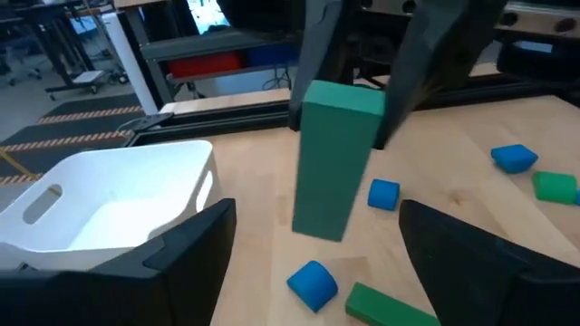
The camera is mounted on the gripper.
> After exchanging the positions of the green bar block located at column 343, row 109 and the blue block located at column 313, row 285, would the camera see the blue block located at column 313, row 285 as the nearer of the two?
(A) yes
(B) no
A
> If this scene were split into depth-ordered layers for compositing, would the layer for the blue block located at column 313, row 285 sit above the layer for the green bar block located at column 343, row 109?
(A) yes
(B) no
B
